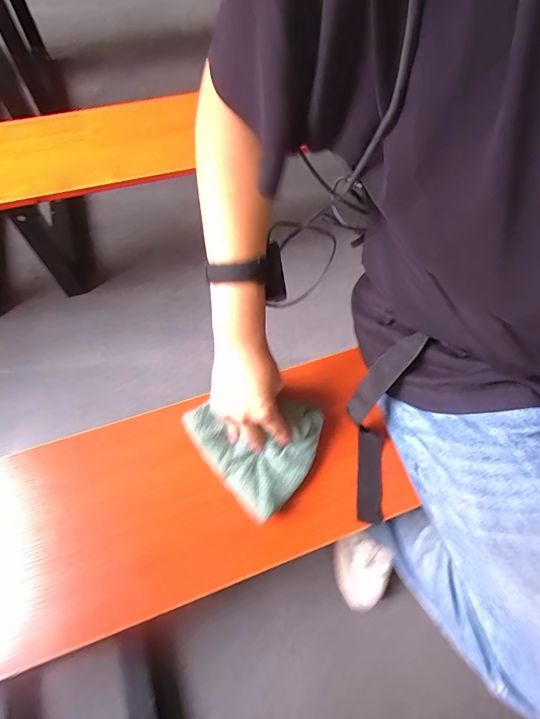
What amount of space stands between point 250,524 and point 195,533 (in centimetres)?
6.9

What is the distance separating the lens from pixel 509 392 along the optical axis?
0.383m

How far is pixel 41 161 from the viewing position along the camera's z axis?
2.494 feet

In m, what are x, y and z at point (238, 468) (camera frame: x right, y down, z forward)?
(-0.040, 0.138, 0.516)

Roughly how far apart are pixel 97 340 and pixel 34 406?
0.212 m

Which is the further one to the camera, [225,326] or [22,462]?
[22,462]

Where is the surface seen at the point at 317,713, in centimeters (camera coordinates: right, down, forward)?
(9.1, 66.0, 76.0)

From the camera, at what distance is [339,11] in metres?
0.187

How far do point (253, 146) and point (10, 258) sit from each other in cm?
94.7

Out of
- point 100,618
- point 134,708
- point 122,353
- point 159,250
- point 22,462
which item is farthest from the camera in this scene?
point 159,250

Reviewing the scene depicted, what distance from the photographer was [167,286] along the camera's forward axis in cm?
112.3

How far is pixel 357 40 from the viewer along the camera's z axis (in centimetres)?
19.9

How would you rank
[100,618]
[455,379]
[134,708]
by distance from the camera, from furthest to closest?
[134,708], [100,618], [455,379]

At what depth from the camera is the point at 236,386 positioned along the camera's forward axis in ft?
1.451

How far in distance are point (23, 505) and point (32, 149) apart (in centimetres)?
66.4

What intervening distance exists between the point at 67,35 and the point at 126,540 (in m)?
2.098

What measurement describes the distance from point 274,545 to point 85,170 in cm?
73.6

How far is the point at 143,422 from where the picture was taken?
56.5 cm

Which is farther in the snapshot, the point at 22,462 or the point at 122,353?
the point at 122,353

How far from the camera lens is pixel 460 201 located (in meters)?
0.213

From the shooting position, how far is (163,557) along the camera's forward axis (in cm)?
49.2

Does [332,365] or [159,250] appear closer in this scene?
[332,365]

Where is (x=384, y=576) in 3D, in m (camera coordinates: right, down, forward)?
(0.221, 0.414, 0.763)
